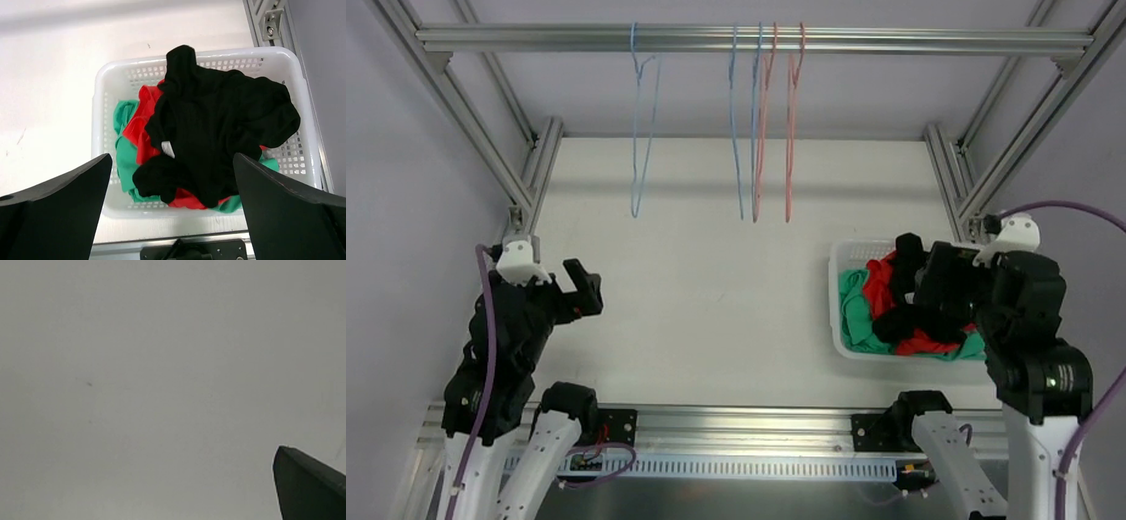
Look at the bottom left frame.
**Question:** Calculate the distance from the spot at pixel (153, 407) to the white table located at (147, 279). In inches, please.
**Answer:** 5.0 inches.

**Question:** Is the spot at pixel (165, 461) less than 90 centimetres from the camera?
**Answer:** Yes.

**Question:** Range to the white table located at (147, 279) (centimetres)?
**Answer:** 46.5 centimetres.

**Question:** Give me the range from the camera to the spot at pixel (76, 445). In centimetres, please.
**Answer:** 39.2 centimetres.

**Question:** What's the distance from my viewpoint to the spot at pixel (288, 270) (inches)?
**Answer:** 20.2 inches.

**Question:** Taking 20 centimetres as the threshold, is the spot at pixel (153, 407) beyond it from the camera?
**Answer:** Yes.

